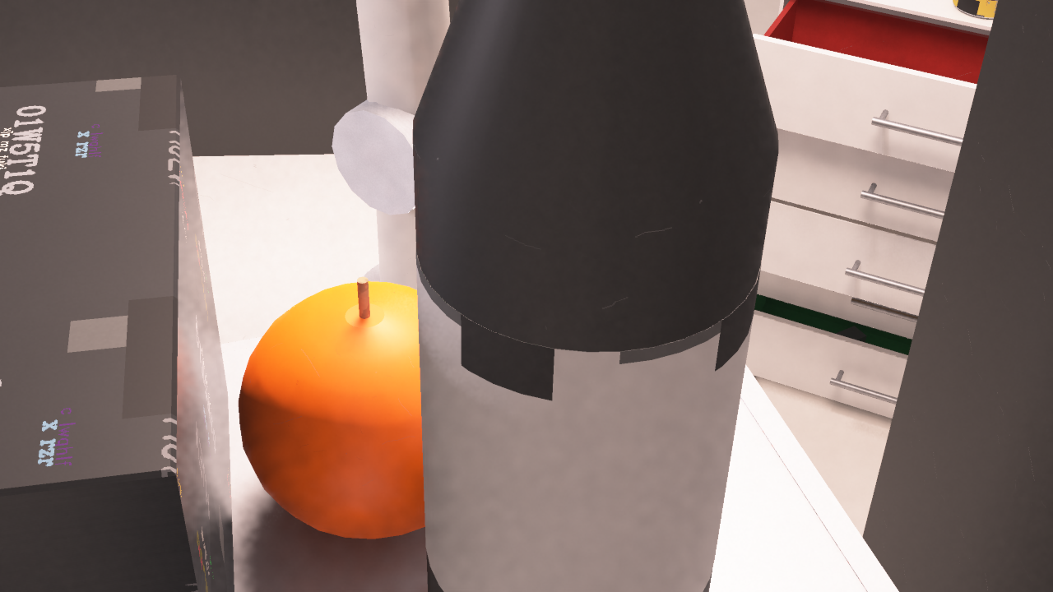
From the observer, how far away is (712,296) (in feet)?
0.71

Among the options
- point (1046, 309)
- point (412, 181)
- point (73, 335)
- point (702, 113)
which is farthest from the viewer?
point (1046, 309)

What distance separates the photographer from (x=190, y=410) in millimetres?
252

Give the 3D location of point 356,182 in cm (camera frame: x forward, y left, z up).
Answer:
(81.0, 10.0, 6.7)

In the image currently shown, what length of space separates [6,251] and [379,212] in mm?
577

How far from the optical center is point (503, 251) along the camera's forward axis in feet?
0.68

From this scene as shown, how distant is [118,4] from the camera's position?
990 millimetres

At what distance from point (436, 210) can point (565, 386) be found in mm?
35

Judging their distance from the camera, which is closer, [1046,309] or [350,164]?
[350,164]

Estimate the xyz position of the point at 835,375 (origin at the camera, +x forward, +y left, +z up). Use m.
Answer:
(2.242, -0.505, -0.130)

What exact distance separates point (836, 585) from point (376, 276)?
1.968ft

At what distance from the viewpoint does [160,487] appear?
0.707ft

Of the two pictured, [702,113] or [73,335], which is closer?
[702,113]

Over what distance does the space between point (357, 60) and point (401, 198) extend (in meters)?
0.27

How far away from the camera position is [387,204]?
0.81 meters

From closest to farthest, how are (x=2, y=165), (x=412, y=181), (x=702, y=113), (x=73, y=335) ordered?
1. (x=702, y=113)
2. (x=73, y=335)
3. (x=2, y=165)
4. (x=412, y=181)

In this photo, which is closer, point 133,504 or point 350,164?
point 133,504

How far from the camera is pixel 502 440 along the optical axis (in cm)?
23.2

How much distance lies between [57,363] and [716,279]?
0.11 metres

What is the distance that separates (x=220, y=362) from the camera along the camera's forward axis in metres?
0.36

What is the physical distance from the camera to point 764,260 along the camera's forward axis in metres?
2.08

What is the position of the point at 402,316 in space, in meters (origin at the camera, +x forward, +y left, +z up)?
(0.314, 0.028, -0.005)

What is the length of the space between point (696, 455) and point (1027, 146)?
85.4 centimetres
